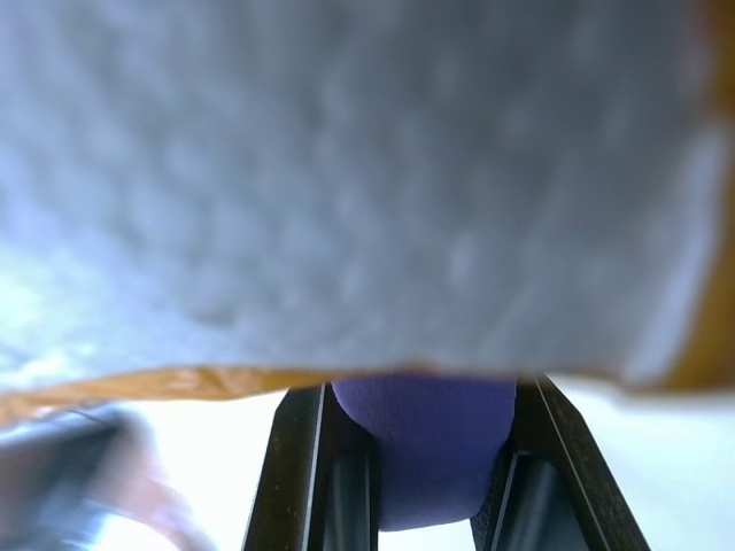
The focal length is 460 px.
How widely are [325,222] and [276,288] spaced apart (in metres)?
0.011

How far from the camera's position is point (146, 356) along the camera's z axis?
0.062m

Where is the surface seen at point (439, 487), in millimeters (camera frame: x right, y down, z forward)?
(11, 32, 67)

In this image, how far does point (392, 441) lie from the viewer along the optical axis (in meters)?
0.065

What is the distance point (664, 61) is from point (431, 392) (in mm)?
47

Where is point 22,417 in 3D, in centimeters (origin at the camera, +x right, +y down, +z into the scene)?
(-5.5, 2.3, 7.2)

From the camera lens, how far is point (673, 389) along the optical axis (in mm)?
62

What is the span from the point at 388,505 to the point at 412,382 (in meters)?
0.021

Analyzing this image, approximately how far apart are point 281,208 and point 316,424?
1.26 inches

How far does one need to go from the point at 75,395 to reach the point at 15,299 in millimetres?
19

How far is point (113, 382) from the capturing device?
0.065m

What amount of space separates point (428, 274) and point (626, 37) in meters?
0.030

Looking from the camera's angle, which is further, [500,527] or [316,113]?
[500,527]

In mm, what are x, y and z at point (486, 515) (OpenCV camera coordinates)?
(18, 37, 69)

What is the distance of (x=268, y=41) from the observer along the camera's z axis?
0.043 m

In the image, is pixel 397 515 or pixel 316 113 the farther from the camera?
pixel 397 515

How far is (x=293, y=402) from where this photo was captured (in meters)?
0.068

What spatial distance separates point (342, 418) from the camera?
0.214 ft

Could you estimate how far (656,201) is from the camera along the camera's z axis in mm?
50

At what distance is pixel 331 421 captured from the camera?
65 mm
